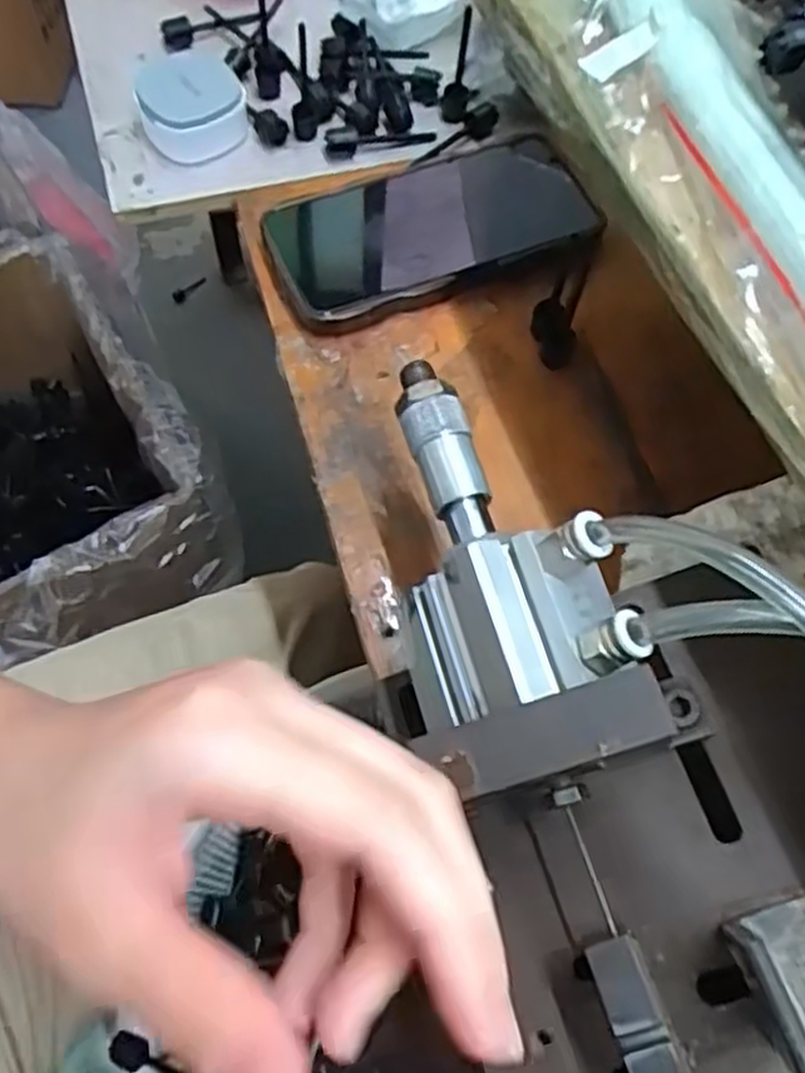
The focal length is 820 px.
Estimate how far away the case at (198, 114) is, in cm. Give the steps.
Edge pixels: (134, 96), (245, 96)
Real size ≈ 6.1 cm
Size in pixels = 245 − 134 = 111 px
Depth = focal length × real size / size in pixels = 820 × 6.1 / 111 = 45.1 cm
